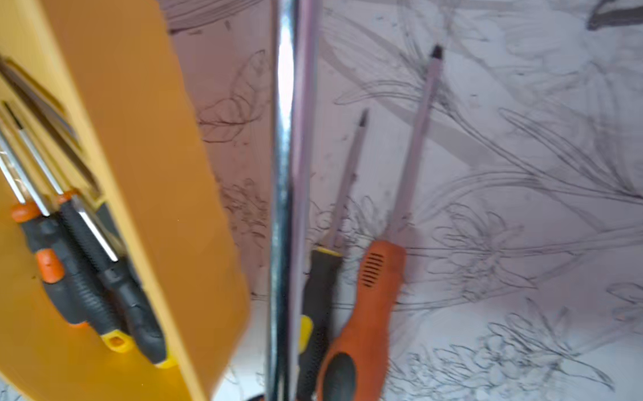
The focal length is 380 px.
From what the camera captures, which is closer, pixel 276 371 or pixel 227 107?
pixel 276 371

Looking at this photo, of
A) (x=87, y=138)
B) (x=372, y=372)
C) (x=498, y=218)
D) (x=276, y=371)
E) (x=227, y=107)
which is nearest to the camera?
(x=276, y=371)

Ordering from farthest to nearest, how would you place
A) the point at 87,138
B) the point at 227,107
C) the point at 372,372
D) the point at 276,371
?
1. the point at 227,107
2. the point at 372,372
3. the point at 87,138
4. the point at 276,371

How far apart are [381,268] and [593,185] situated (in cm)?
10.3

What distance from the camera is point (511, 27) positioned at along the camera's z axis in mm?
214

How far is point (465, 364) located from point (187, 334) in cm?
14.0

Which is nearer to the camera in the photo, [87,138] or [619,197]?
[87,138]

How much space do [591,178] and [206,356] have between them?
189 mm

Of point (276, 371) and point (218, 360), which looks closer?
point (276, 371)

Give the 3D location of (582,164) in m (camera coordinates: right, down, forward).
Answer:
(0.121, -0.014, 0.198)

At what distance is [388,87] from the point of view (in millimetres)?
223

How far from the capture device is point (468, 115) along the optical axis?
0.212 metres

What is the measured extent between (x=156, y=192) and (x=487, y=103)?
0.553 feet

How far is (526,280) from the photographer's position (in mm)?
195

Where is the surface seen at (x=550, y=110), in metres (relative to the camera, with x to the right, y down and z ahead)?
(0.108, -0.039, 0.204)

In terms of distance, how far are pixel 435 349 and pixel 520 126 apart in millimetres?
111

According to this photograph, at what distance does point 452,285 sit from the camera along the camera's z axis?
0.659ft

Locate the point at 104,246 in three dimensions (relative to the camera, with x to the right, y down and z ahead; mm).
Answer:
(-116, 23, 192)

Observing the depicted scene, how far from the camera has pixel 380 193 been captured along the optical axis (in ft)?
0.706

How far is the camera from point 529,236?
0.648 ft

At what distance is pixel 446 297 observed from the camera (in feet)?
0.658

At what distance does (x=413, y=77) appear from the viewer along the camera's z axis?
0.723ft

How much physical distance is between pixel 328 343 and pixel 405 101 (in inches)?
5.02
